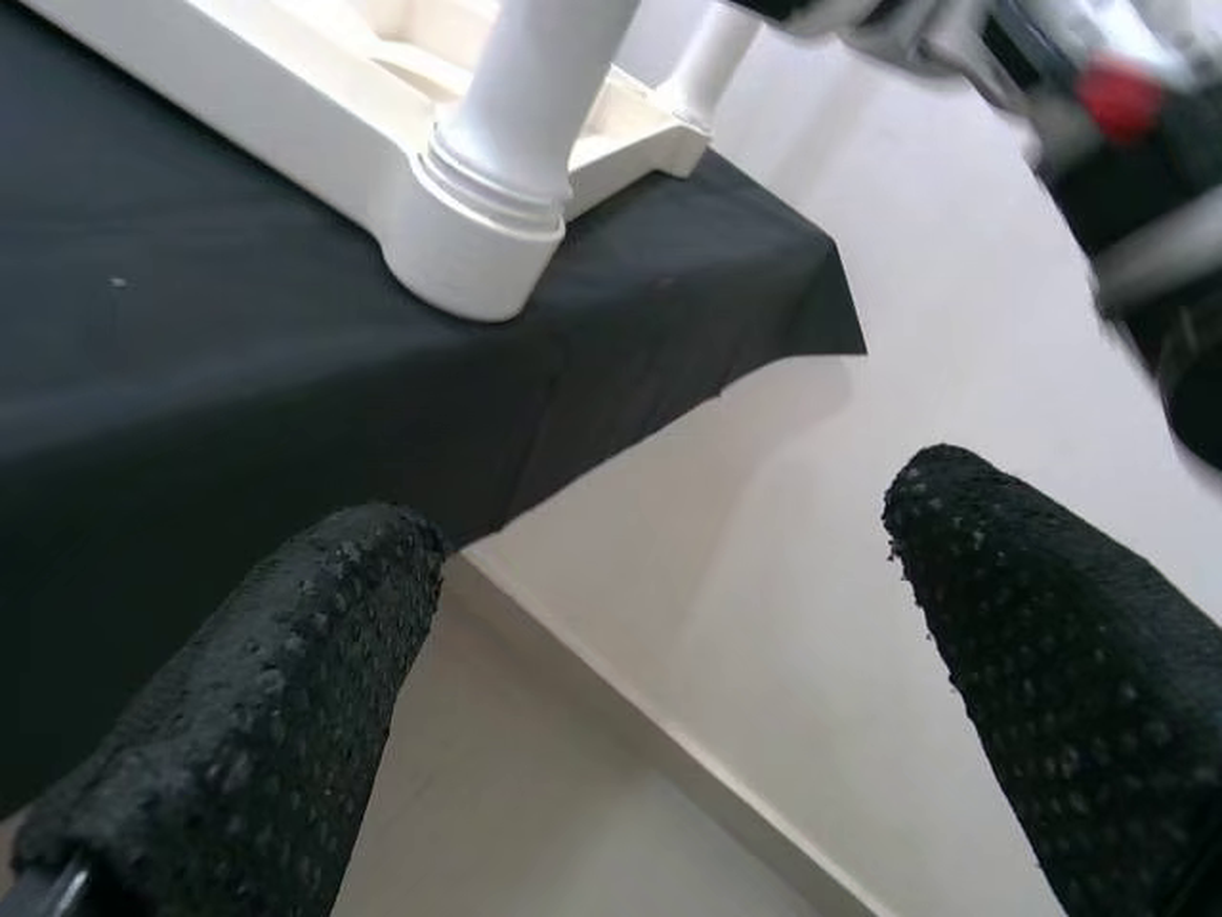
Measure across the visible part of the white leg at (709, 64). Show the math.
Physical span ≈ 3.7 cm
Opposite edges: (685, 52), (731, 75)
Span in the image = √((731 − 685)² + (75 − 52)²) = 51 px
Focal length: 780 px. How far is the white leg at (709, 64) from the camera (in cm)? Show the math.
Depth = focal length × physical span / span in the image = 780 × 3.7 / 51 = 56.6 cm
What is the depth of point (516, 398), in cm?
33.1
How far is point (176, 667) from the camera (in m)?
0.063
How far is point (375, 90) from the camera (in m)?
0.285
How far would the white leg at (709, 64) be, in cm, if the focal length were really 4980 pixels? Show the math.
Depth = focal length × physical span / span in the image = 4980 × 3.7 / 51 = 361.3 cm
